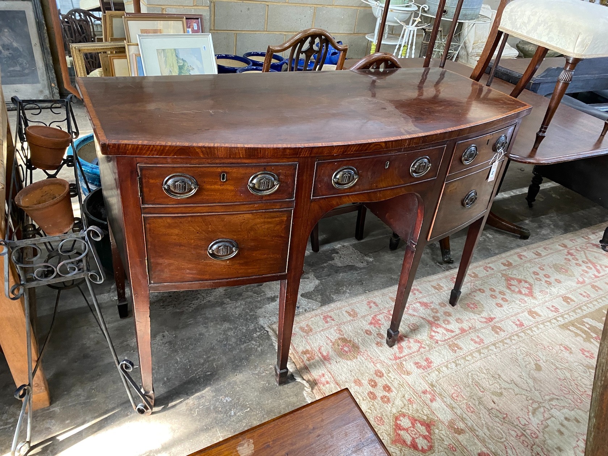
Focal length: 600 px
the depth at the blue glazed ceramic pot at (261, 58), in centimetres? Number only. 361.9
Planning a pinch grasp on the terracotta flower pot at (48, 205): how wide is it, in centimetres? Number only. 17.7
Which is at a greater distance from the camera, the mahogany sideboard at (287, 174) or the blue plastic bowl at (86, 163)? blue plastic bowl
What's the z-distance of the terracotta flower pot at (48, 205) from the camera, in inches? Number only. 67.1
